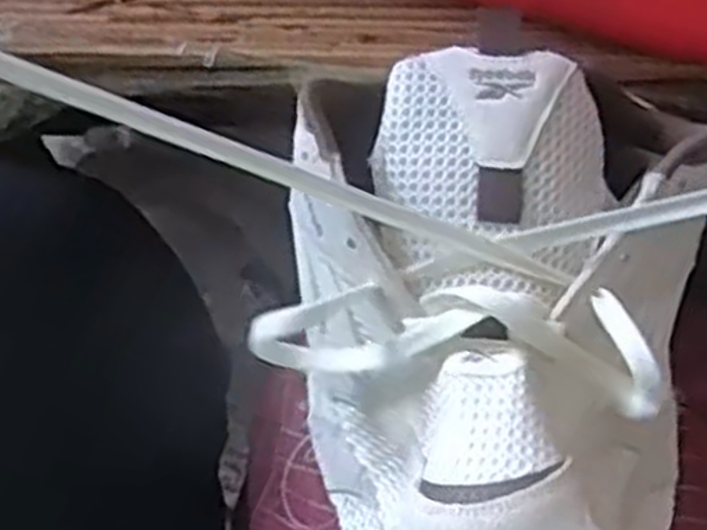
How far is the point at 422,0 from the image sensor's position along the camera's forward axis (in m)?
0.411

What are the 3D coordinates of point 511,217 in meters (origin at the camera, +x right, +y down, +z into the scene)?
(0.053, -0.016, 0.351)

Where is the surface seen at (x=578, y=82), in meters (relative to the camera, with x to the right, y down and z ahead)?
(0.080, -0.064, 0.366)

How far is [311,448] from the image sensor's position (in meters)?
0.418

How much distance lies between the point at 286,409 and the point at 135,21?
6.54 inches

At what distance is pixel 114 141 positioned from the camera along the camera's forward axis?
60.6cm

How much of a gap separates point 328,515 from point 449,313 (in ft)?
0.354

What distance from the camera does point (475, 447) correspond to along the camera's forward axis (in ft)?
1.059

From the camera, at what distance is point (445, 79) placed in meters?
0.362

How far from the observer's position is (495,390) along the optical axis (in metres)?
0.330

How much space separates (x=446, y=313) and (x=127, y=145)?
1.056ft

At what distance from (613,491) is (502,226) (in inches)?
3.75

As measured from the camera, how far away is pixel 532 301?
34.1cm

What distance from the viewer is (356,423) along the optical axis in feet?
1.266

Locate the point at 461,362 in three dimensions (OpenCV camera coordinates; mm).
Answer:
(36, 31, 342)

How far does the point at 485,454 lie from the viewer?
0.321 metres
